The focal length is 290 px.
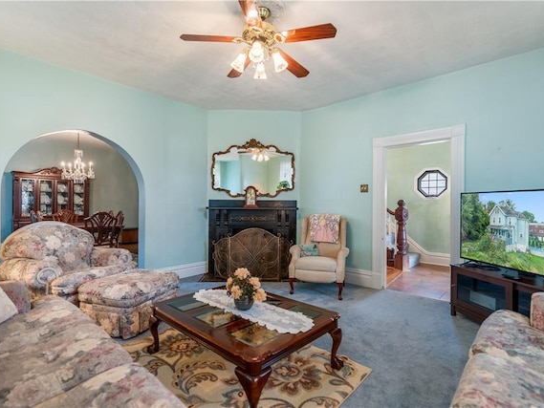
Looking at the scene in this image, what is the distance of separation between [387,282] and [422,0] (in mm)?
3507

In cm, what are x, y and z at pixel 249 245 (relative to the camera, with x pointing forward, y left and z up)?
(449, 36, -64)

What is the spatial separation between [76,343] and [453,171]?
12.9 ft

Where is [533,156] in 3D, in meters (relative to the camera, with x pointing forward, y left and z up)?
(2.99, -2.64, 0.48)

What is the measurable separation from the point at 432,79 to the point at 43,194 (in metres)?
7.50

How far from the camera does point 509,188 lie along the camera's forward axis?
3103mm

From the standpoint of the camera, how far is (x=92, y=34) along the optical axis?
266 centimetres

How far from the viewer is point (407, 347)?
7.90ft

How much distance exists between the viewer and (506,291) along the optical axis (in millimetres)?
2568

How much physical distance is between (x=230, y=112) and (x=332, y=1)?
2892 mm

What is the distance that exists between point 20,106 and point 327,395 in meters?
3.99

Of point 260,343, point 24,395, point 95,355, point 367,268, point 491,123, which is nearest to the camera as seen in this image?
point 24,395

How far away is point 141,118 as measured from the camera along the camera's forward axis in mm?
4050

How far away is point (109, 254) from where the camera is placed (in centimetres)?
317

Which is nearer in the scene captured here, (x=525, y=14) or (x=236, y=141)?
(x=525, y=14)

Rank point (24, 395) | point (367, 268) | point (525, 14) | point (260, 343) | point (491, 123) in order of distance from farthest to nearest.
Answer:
point (367, 268), point (491, 123), point (525, 14), point (260, 343), point (24, 395)

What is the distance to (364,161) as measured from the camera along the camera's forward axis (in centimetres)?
426

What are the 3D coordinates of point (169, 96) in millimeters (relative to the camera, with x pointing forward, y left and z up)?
(4258, 1529, 1597)

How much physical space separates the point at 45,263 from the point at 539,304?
3803 mm

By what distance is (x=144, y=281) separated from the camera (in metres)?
2.64

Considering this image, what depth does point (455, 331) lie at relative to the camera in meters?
2.74

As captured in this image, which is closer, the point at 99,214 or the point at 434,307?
the point at 434,307

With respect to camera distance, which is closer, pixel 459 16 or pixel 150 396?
pixel 150 396
